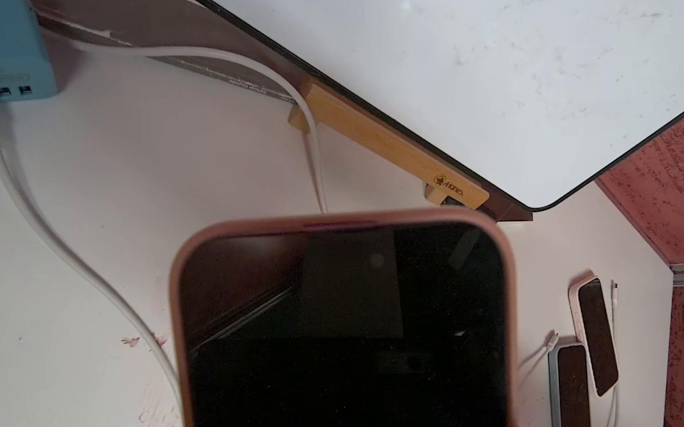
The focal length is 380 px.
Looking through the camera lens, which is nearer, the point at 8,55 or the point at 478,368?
the point at 478,368

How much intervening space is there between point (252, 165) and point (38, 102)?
131 mm

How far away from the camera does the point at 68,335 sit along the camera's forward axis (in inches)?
8.99

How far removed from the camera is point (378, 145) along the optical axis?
1.017ft

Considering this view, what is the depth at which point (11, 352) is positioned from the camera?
0.702 ft

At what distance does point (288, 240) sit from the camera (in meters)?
0.076

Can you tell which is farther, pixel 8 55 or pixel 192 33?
pixel 192 33

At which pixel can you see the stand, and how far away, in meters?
(382, 139), 0.306 meters

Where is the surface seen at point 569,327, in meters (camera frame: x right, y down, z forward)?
(0.314, 0.148, 0.501)

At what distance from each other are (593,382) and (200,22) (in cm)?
61.0

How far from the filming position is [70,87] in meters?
0.255

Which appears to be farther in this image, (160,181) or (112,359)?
(160,181)

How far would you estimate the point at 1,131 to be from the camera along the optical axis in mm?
233

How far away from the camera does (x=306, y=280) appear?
0.250 ft

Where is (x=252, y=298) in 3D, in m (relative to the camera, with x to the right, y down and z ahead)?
(-0.018, 0.016, 0.076)

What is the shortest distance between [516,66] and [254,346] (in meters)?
0.289

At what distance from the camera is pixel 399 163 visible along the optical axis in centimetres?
32.3

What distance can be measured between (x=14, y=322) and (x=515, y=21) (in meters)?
0.354
